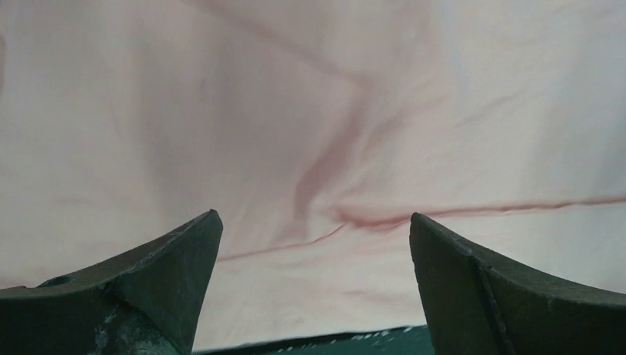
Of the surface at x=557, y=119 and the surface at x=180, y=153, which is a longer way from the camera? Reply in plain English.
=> From the camera's viewpoint, the farther of the surface at x=557, y=119 and the surface at x=180, y=153 is the surface at x=557, y=119.
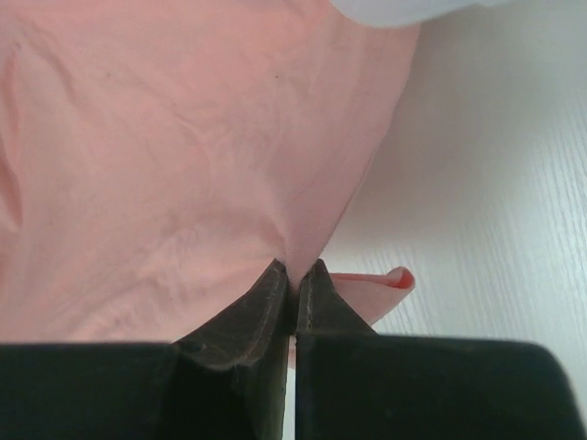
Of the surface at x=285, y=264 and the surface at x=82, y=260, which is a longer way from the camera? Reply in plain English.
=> From the camera's viewpoint, the farther of the surface at x=285, y=264 and the surface at x=82, y=260 is the surface at x=82, y=260.
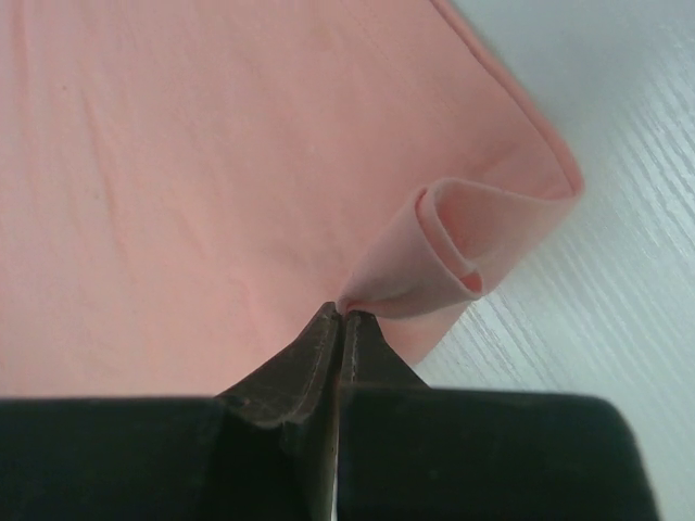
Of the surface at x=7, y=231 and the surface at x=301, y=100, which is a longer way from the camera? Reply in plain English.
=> From the camera's viewpoint, the farther of the surface at x=7, y=231 and the surface at x=301, y=100 is the surface at x=7, y=231.
